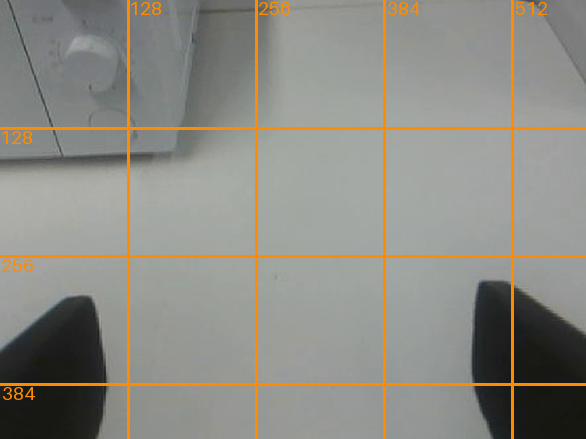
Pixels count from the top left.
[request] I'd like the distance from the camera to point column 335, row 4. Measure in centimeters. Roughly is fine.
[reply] I'd say 68 cm.
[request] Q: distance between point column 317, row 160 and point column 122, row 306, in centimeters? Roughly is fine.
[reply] I get 19 cm.
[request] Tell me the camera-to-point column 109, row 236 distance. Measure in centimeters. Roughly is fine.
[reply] Estimated at 48 cm.
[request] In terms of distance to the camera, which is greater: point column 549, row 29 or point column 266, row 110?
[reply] That's point column 549, row 29.
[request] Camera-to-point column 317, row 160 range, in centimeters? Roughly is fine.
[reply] Point column 317, row 160 sits about 53 cm away.
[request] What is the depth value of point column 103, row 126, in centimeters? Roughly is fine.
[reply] Approximately 50 cm.
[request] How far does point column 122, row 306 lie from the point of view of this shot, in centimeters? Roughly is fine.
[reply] Approximately 44 cm.
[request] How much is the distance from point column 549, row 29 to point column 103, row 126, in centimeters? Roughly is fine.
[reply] Looks like 45 cm.
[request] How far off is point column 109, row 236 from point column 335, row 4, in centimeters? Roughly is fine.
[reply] The distance is about 36 cm.
